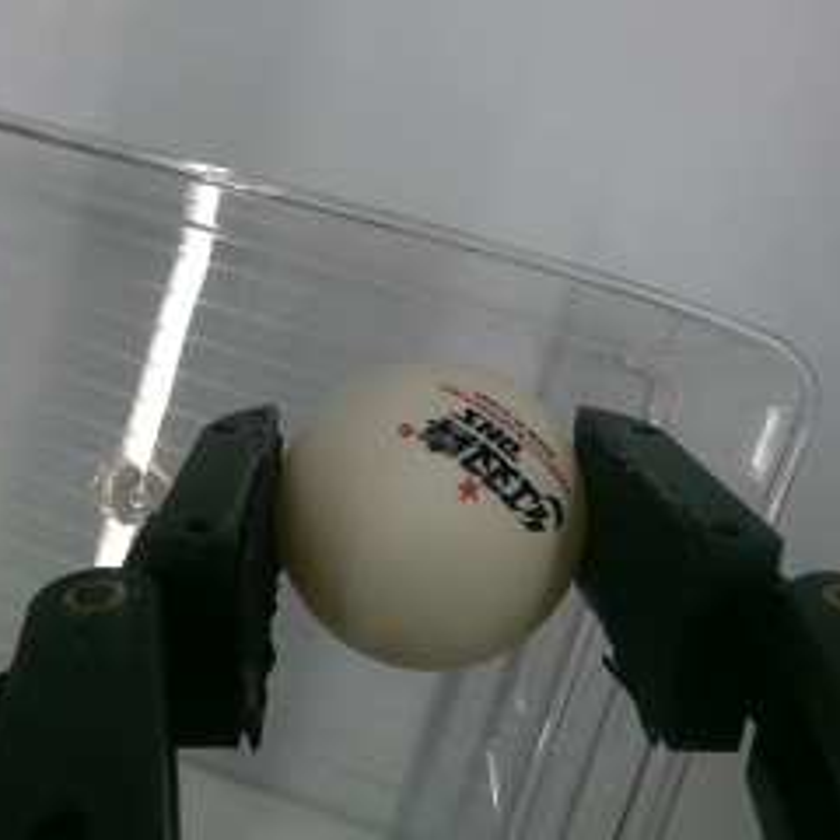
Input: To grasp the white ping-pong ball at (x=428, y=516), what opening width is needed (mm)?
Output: About 33 mm.
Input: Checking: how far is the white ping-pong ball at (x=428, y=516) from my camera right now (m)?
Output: About 0.072 m.
